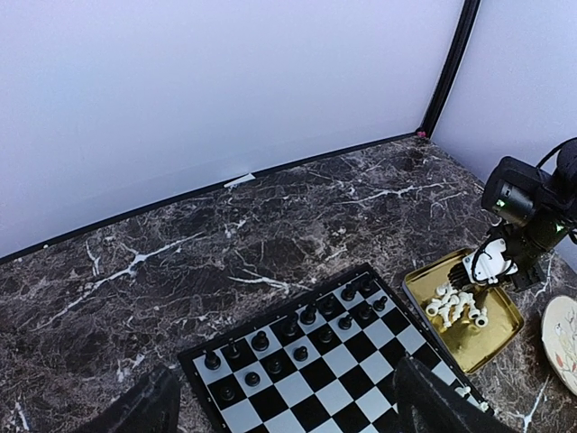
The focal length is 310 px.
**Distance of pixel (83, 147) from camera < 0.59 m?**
Yes.

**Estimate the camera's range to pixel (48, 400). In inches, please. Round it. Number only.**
10

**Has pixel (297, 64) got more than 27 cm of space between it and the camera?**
Yes.

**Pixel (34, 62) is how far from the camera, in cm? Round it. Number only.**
25

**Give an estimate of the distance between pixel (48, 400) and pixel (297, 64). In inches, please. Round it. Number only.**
23

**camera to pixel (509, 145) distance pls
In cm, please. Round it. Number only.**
62

